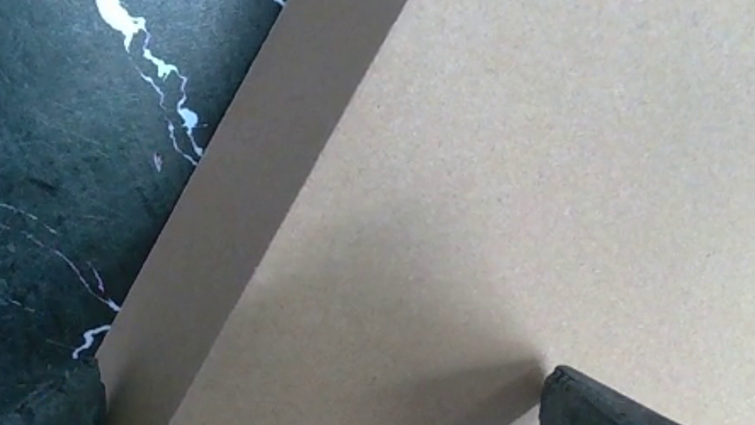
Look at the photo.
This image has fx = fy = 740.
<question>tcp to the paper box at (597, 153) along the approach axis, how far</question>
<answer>2.6 cm.</answer>
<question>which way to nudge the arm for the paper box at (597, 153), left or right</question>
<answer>Right.</answer>
